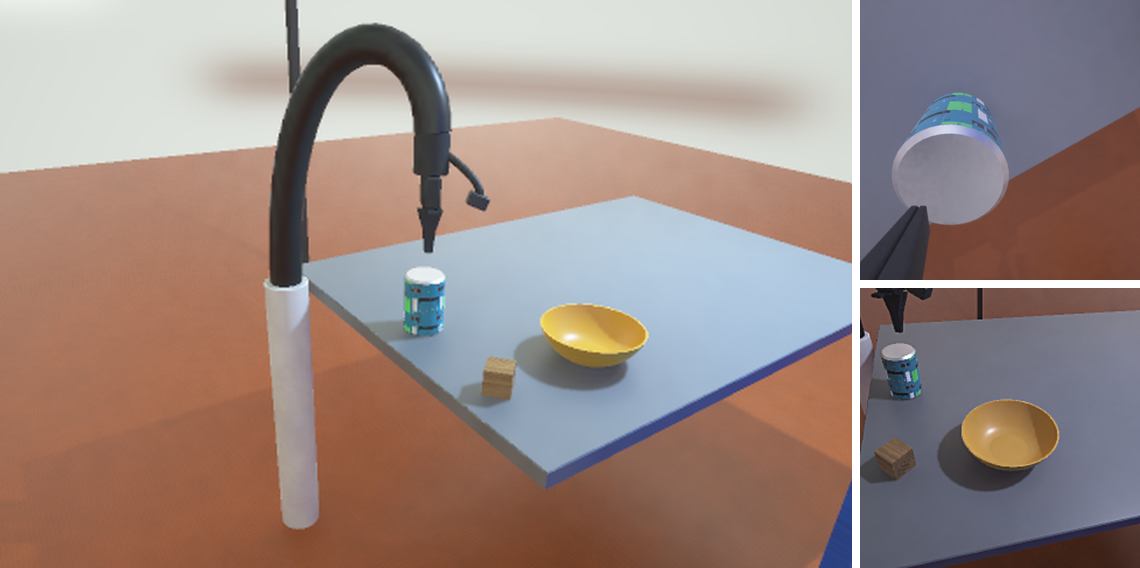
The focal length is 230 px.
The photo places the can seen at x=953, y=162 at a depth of 14.2cm.
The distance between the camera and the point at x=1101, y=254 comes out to 122.9cm.
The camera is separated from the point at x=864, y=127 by 23.8cm.
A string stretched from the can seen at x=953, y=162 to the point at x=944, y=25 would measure 13.8cm.
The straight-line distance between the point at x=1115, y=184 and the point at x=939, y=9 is 108.5cm.
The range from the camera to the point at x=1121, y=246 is 122.5cm.
